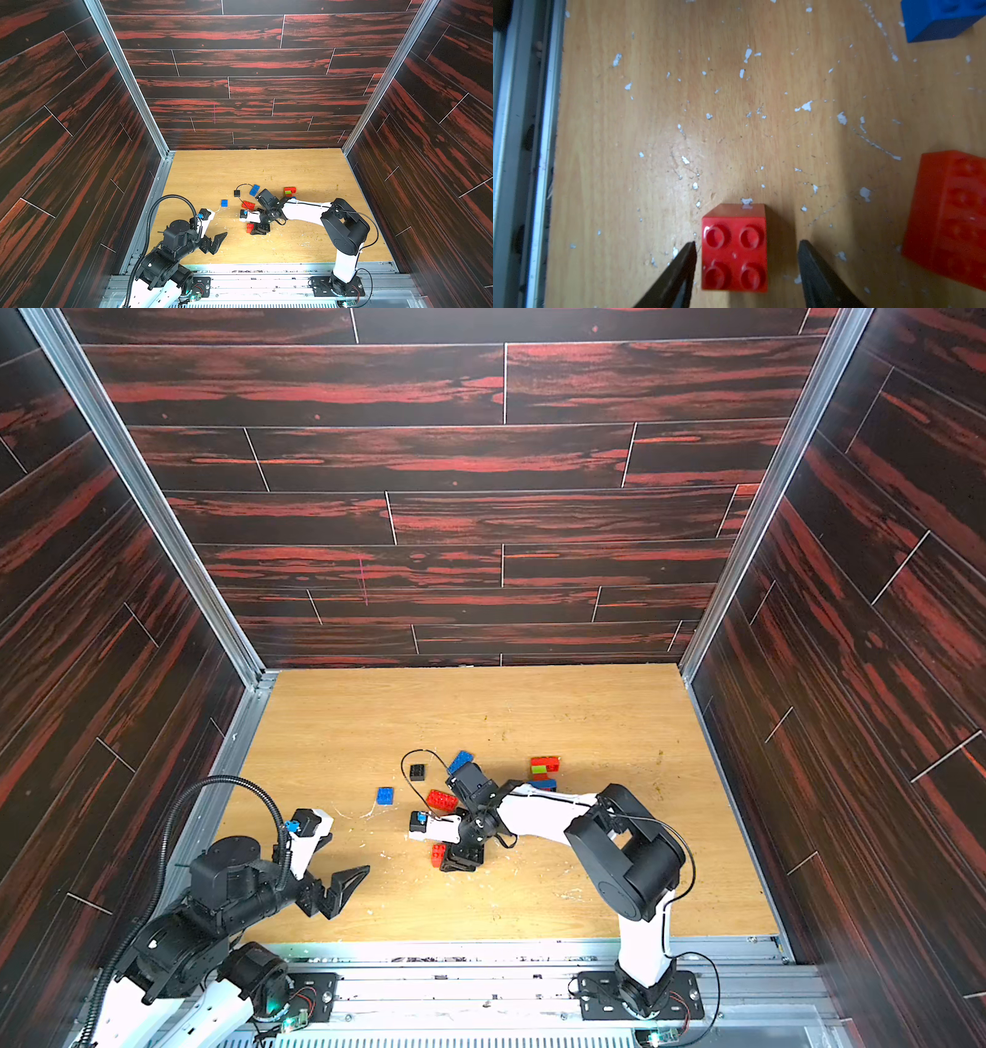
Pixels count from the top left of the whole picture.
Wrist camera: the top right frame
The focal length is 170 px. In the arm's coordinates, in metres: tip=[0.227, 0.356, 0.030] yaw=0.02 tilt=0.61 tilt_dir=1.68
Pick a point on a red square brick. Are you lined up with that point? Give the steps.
Red square brick: pixel (734, 253)
Spot straight below the gripper: (743, 251)
Offset right in the picture ≈ -0.003 m
Offset up in the picture ≈ 0.005 m
Picture right, in the arm's axes = (cos(yaw), sin(yaw)) = (cos(0.02), sin(0.02)) = (1.000, 0.020)
Picture up, in the arm's axes = (-sin(yaw), cos(yaw)) = (-0.020, 1.000)
Move = offset right * picture right + offset up * picture up = -0.003 * (1.000, 0.020) + 0.005 * (-0.020, 1.000) = (-0.003, 0.005) m
Goal = tip + move = (0.227, 0.356) + (-0.003, 0.005) = (0.224, 0.361) m
Distance to move = sqrt((-0.003)^2 + 0.005^2) = 0.006 m
Lined up (within 0.02 m)? 0.006 < 0.02, so yes
